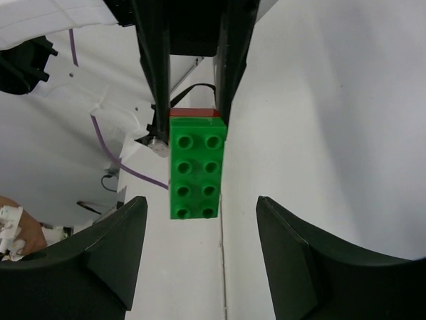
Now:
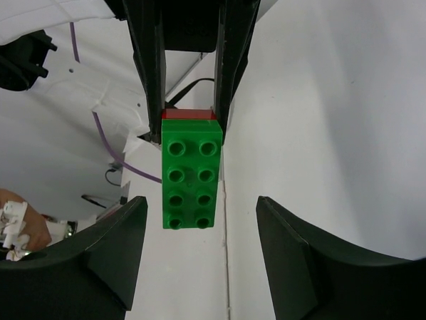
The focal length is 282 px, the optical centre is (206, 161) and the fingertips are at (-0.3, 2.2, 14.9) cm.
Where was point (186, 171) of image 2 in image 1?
[193, 163]
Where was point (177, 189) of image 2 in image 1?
[184, 180]
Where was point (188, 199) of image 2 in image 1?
[194, 190]
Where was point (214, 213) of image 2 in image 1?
[217, 204]
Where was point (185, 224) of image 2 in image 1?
[191, 214]
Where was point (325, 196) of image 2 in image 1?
[320, 196]
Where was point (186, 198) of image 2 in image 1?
[193, 189]
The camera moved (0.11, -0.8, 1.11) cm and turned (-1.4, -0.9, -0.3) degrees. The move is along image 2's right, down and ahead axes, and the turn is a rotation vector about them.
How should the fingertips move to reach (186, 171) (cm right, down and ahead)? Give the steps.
Match in image 1: (193, 163)
Lens distortion: small
With the camera's turn undone = (193, 163) rotated by (1.4, 0.9, 0.3) degrees = (197, 156)
Disparity in y = 156 − 171 = -15 px
Pixels from centre = 156 − 161 = -5 px
Depth = (focal length × move down − pixels from centre × move ahead) / disparity = (282 × (-0.8) − (-5) × 1.11) / (-15) = (-225.6 − (-5.55)) / (-15) = -220.05 / (-15) = 14.7 cm
Right of the camera = (x − centre x) × depth / focal length = (186 − 206) × 14.7 / 282 = -1.0 cm
Down from the camera = (y − centre y) × depth / focal length = (171 − 161) × 14.7 / 282 = 0.5 cm
From the fingertips = (right, down, depth) − fingertips = (-1.0, 0.5, 14.7) − (-0.3, 2.2, 14.9) = (-0.7, -1.7, -0.2) cm
Between the fingers? maybe
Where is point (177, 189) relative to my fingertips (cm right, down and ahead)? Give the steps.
Match in image 1: (184, 180)
Lens distortion: small
With the camera's turn undone = (184, 180) rotated by (1.4, 0.9, 0.3) degrees = (188, 173)
Disparity in y = 173 − 189 = -16 px
Pixels from centre = 173 − 161 = 12 px
Depth = (focal length × move down − pixels from centre × move ahead) / disparity = (282 × (-0.8) − 12 × 1.11) / (-16) = (-225.6 − 13.32) / (-16) = -238.92 / (-16) = 14.9 cm
Right of the camera = (x − centre x) × depth / focal length = (177 − 206) × 14.9 / 282 = -1.5 cm
Down from the camera = (y − centre y) × depth / focal length = (189 − 161) × 14.9 / 282 = 1.5 cm
From the fingertips = (right, down, depth) − fingertips = (-1.5, 1.5, 14.9) − (-0.3, 2.2, 14.9) = (-1.2, -0.7, 0.0) cm
Between the fingers? maybe
